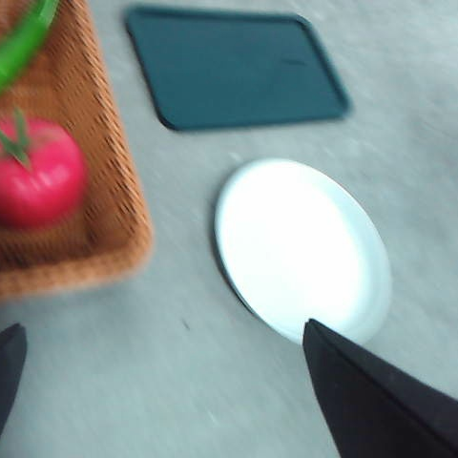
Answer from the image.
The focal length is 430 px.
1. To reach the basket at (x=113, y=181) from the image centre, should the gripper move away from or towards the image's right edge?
away from
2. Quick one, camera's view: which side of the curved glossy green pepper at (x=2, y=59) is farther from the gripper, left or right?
left
